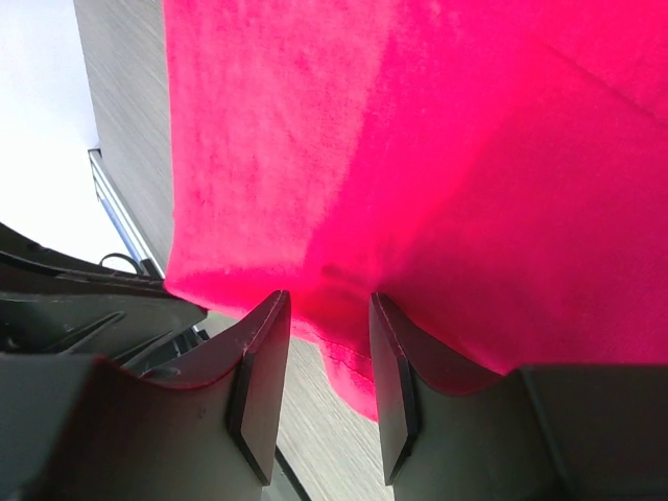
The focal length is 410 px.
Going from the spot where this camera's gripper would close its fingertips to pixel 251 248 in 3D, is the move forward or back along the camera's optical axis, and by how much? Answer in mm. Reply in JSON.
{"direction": "forward", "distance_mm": 25}

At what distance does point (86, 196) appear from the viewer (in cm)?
60.5

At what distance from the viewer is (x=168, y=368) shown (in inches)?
2.93

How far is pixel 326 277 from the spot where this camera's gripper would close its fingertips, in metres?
0.011

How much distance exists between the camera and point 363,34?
4.55 inches

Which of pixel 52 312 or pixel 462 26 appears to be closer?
pixel 462 26

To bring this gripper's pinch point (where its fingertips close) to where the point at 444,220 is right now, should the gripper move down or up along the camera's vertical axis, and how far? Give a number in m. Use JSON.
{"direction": "up", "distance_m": 0.026}

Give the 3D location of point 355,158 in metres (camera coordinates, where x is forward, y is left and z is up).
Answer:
(0.132, -0.006, 0.030)

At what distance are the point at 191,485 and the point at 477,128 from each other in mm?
95

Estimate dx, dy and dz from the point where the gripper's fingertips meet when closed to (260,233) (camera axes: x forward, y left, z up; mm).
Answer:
(20, 28, 25)

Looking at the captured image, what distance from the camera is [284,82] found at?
0.144 m

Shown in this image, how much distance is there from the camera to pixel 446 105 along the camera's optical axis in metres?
0.105

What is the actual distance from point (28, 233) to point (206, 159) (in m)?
0.566

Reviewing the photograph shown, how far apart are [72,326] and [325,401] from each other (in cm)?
13.3

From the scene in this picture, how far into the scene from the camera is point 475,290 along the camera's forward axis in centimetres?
11.5

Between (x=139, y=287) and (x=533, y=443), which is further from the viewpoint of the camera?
(x=139, y=287)

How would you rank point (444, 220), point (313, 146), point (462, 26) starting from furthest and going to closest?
1. point (313, 146)
2. point (444, 220)
3. point (462, 26)

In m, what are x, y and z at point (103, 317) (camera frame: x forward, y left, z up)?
(0.186, 0.106, -0.031)

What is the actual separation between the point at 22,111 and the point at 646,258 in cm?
61.1

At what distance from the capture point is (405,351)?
0.287 ft

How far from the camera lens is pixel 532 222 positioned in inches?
3.85

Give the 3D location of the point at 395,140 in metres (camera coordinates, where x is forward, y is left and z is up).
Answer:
(0.120, -0.017, 0.032)

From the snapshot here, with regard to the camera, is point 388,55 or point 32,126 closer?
point 388,55

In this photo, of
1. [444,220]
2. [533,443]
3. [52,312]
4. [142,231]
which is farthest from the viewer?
[142,231]

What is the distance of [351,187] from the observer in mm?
137

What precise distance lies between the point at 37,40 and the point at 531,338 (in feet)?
1.837

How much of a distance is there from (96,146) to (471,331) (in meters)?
0.598
